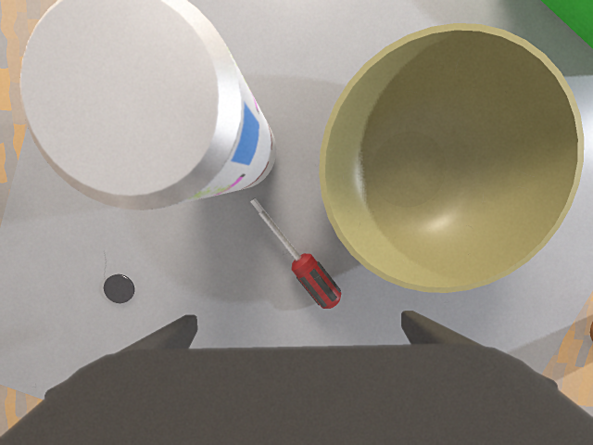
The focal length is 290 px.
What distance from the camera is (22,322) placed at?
218 mm

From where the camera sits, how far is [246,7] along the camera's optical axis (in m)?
0.184

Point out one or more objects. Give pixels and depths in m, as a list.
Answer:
- bowl (451,158): 0.194 m
- screwdriver (306,267): 0.192 m
- can (141,104): 0.066 m
- coin (119,288): 0.211 m

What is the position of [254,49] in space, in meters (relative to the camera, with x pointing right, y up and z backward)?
(-0.028, 0.113, -0.188)

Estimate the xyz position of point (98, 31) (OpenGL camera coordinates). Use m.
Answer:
(-0.044, 0.042, -0.063)

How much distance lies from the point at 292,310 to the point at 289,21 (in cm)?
19.7

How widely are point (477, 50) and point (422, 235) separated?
0.107m

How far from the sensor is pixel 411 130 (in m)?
0.192

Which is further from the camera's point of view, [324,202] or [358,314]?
[358,314]

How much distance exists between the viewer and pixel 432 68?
0.161 meters

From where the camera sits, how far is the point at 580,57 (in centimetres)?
18.9

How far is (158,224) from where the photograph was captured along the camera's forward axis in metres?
0.206

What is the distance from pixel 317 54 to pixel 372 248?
5.16 inches

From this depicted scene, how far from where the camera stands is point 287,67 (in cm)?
19.0

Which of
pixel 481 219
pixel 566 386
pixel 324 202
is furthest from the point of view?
pixel 566 386

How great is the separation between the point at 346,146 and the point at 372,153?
25 millimetres

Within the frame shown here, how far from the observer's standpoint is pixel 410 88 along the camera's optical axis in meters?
0.174

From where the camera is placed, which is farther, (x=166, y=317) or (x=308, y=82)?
(x=166, y=317)
